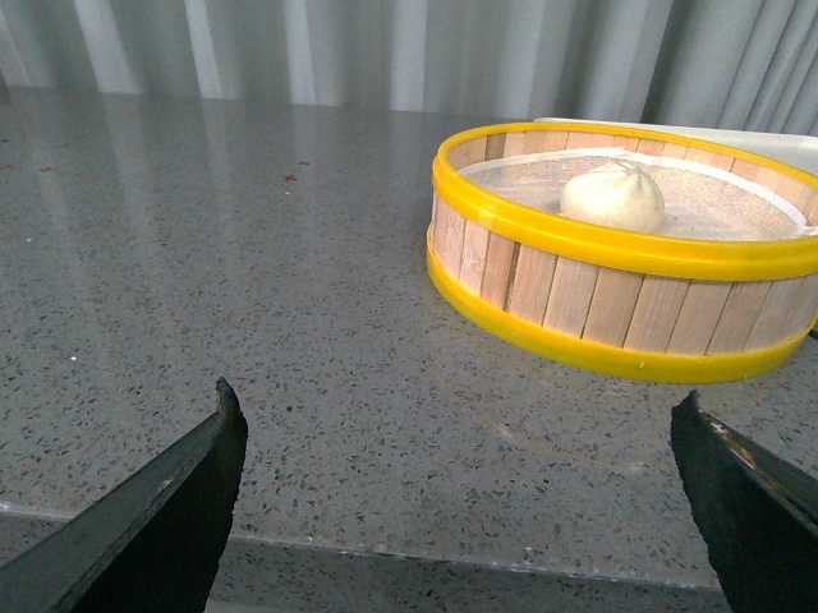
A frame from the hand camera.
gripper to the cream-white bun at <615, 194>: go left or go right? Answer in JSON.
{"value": "right"}

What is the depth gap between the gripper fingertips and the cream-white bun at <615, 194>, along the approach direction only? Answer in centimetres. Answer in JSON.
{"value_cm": 19.8}

